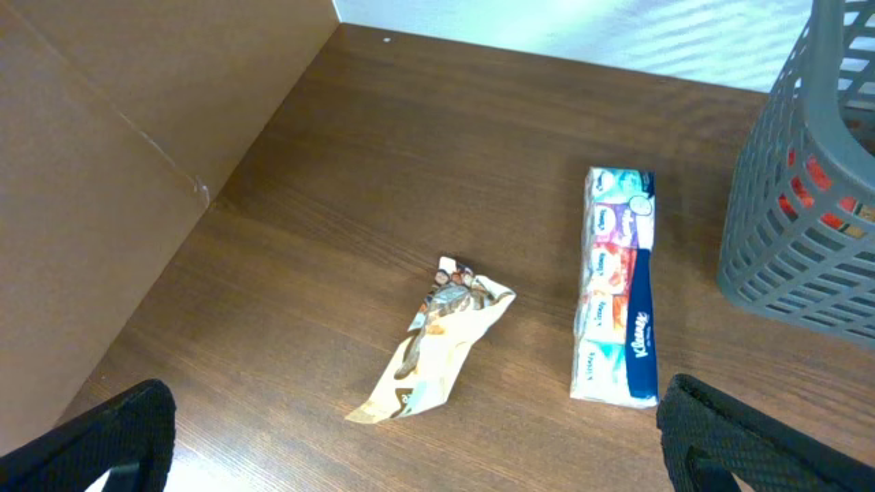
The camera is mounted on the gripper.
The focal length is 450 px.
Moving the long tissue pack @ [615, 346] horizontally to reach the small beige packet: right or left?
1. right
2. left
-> 2
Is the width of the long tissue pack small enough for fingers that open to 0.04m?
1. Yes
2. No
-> 2
